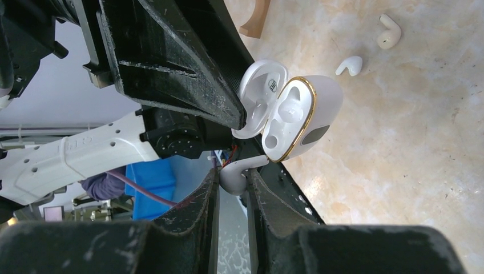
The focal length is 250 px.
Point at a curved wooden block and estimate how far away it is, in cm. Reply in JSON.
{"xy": [251, 28], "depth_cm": 35.9}
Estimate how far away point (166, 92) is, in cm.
15.1
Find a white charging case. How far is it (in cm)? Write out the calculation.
Position in the image: (293, 108)
Edge pixels: (241, 100), (328, 127)
Span in pixels = sqrt((328 - 241)^2 + (127 - 100)^2) = 91 px
Physical span: about 4.8 cm
Depth = focal length * physical span / span in pixels = 250 * 4.8 / 91 = 13.2 cm
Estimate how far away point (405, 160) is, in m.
0.209
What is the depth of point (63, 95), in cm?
56.1
